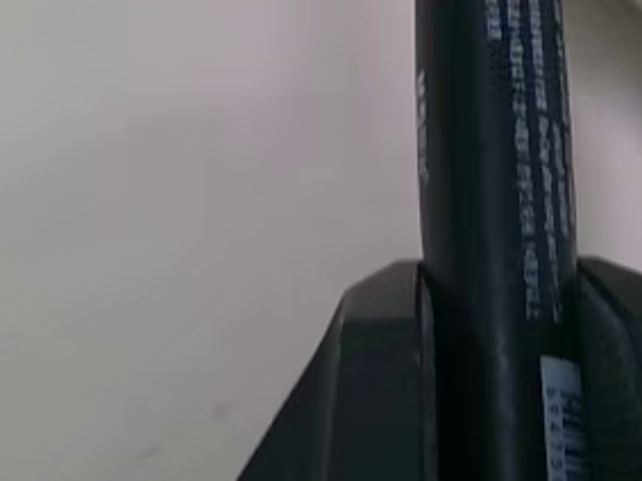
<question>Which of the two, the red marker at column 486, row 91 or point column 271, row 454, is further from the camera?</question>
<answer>the red marker at column 486, row 91</answer>
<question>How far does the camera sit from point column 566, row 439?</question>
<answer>7.8 cm</answer>
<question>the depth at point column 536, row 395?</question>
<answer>7.9 cm</answer>
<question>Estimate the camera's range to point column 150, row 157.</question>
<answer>13.2 cm</answer>
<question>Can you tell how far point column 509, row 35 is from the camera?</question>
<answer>9.4 cm</answer>
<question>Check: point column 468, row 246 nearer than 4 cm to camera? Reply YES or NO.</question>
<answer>NO</answer>
